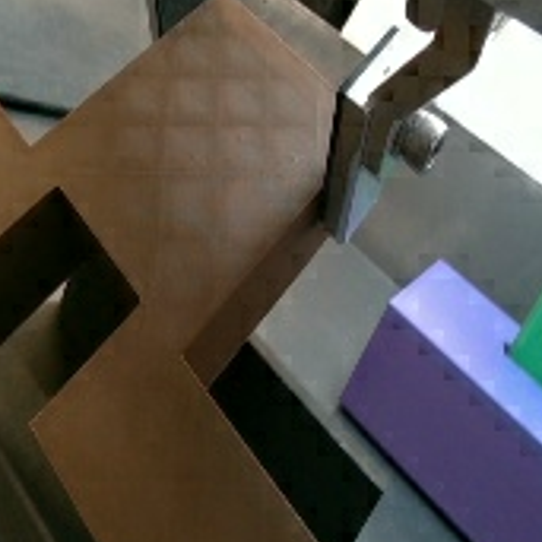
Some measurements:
Compare the depth of the spot at pixel (x=454, y=55) and the spot at pixel (x=160, y=33). Which is farther?
Answer:
The spot at pixel (x=160, y=33)
checking depth order, the spot at pixel (x=511, y=521) or the spot at pixel (x=375, y=1) nearer the camera?
Answer:
The spot at pixel (x=511, y=521)
The spot at pixel (x=274, y=17) and the spot at pixel (x=106, y=540): which one is nearer to the camera?
Answer:
The spot at pixel (x=106, y=540)
Can you tell how far the spot at pixel (x=236, y=11) is from the camera?
Answer:
138 mm
